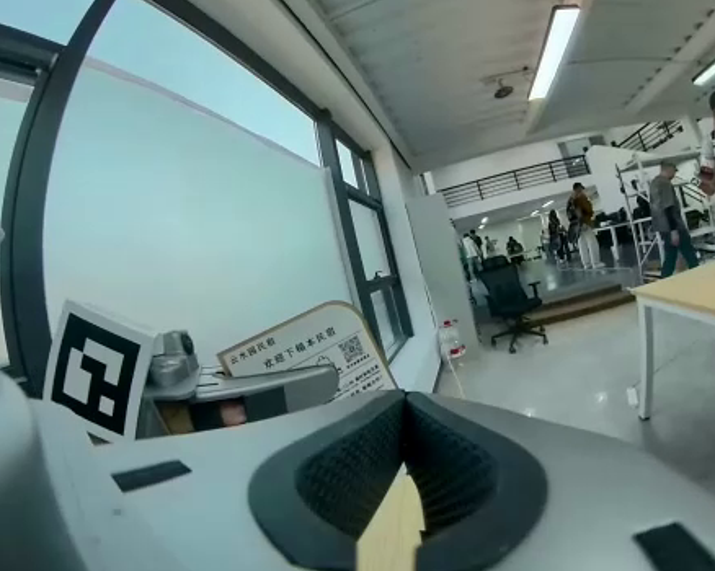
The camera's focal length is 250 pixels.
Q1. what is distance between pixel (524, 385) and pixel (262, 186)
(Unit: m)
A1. 2.21

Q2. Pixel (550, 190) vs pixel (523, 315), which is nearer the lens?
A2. pixel (523, 315)

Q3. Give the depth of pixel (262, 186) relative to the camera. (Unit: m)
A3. 1.21

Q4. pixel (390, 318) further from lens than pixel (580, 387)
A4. Yes.

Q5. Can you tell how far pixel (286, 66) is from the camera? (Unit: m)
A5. 1.30

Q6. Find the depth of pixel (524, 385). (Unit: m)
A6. 1.55

